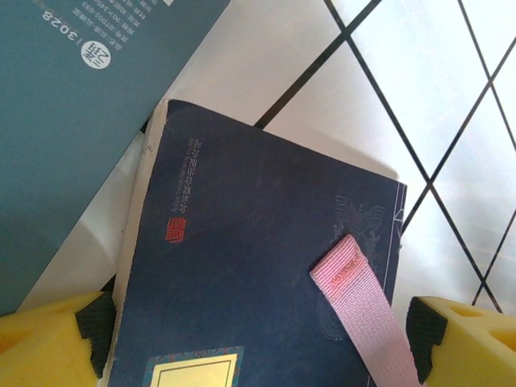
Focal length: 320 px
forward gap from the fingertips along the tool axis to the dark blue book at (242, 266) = 2 cm
